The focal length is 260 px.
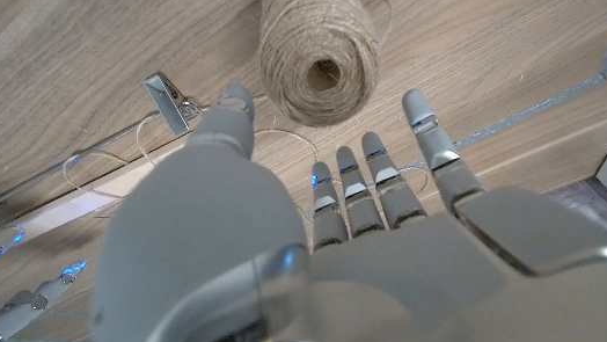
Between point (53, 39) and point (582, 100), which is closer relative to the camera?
point (53, 39)

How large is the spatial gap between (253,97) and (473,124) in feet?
0.920

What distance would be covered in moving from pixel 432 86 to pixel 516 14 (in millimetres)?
87

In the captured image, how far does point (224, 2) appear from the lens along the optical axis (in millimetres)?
204

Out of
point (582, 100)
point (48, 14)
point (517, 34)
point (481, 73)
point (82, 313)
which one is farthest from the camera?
point (82, 313)

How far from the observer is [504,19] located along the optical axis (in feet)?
0.754

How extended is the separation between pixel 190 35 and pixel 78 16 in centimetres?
7.5

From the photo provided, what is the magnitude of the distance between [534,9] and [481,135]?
0.149 metres

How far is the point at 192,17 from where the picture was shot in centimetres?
20.9

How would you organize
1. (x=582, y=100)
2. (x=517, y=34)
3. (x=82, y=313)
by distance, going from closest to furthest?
(x=517, y=34), (x=582, y=100), (x=82, y=313)

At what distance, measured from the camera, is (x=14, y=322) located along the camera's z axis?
0.293m

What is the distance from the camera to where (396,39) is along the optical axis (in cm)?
23.5

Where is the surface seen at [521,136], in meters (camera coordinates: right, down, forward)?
(0.315, -0.046, 0.351)

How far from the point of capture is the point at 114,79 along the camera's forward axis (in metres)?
0.240

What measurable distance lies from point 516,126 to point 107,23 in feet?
1.519

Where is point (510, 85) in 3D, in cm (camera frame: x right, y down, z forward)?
(24.2, -9.2, 28.5)

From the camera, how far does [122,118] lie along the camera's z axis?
0.268 meters

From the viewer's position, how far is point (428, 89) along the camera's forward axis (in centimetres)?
27.8

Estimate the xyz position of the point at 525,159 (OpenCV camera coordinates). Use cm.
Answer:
(35.9, -1.7, 39.3)

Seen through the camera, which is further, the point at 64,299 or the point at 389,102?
the point at 64,299

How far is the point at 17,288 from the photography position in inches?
19.42

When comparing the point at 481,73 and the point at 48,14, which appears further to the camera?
the point at 481,73

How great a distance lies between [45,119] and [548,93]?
548 mm
